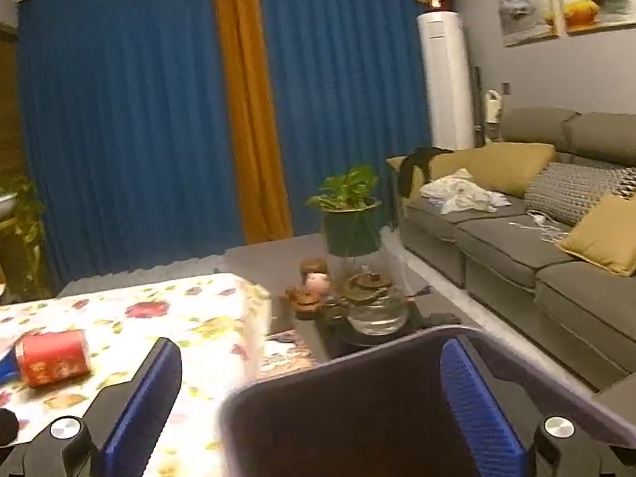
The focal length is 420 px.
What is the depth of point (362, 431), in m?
0.331
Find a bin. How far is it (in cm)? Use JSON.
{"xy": [358, 429], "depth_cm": 33.0}
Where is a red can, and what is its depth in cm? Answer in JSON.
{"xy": [52, 357], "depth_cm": 39.7}
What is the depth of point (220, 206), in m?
3.171
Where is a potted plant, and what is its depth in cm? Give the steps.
Location: (350, 211)
Edges: (323, 225), (380, 203)
Apparent size = sqrt((380 - 323)^2 + (225 - 203)^2) = 61 px
Actual size ≈ 19.6 cm
Distance from the camera = focal length * actual size / apparent size = 420 * 19.6 / 61 = 135.0 cm
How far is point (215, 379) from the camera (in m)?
0.410
